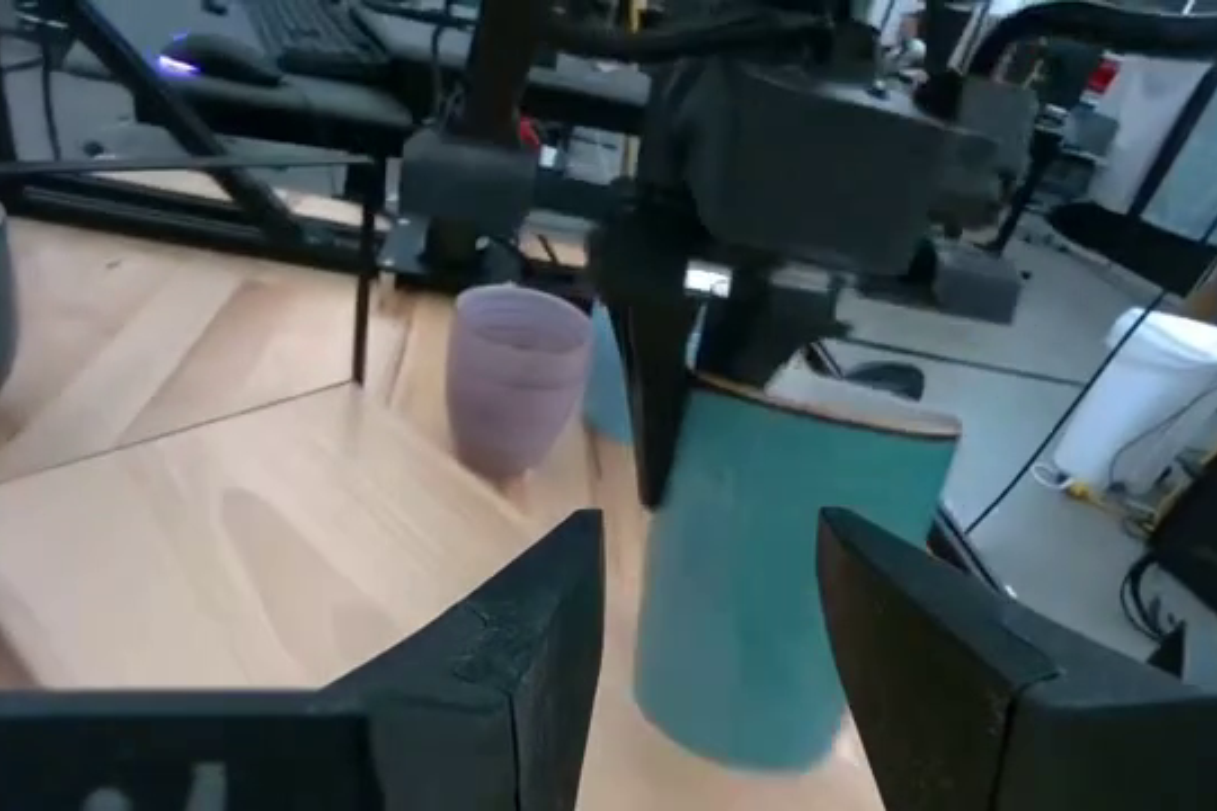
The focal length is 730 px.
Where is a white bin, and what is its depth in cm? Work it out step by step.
Location: (1179, 386)
Edges: (1113, 493), (1204, 322)
Size in pixels = sqrt((1204 - 1113)^2 + (493 - 322)^2) = 194 px
Real size ≈ 65.9 cm
Distance = focal length * real size / size in pixels = 730 * 65.9 / 194 = 248.0 cm
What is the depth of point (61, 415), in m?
0.420
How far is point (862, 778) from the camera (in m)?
0.310
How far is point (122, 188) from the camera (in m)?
0.656
